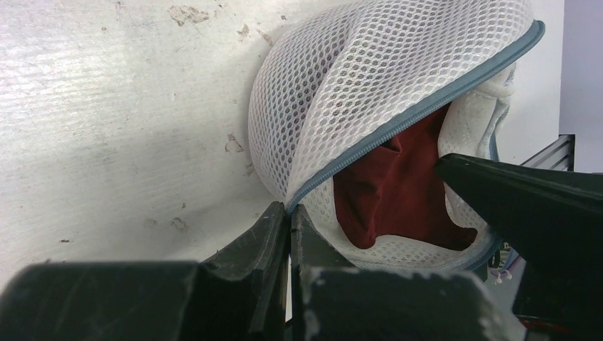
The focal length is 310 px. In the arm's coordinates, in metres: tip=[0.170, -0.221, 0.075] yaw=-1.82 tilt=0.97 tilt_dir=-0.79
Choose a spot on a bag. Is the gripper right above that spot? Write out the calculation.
Bag: at (382, 60)
Where the gripper would land: (231, 190)
Offset right in the image ≈ 0.033 m
Offset up in the image ≈ 0.070 m
Image right, in the arm's axes = (cos(yaw), sin(yaw)) = (cos(-1.82), sin(-1.82)) = (-0.247, -0.969)
Image up, in the arm's axes = (-sin(yaw), cos(yaw)) = (0.969, -0.247)
Move = offset right * image right + offset up * image up = 0.033 * (-0.247, -0.969) + 0.070 * (0.969, -0.247) = (0.060, -0.049) m
New position = tip + move = (0.170, -0.221) + (0.060, -0.049) = (0.230, -0.270) m
Distance to move = sqrt(0.060^2 + (-0.049)^2) = 0.077 m
Lined up (within 0.02 m)? 0.077 >= 0.02, so no
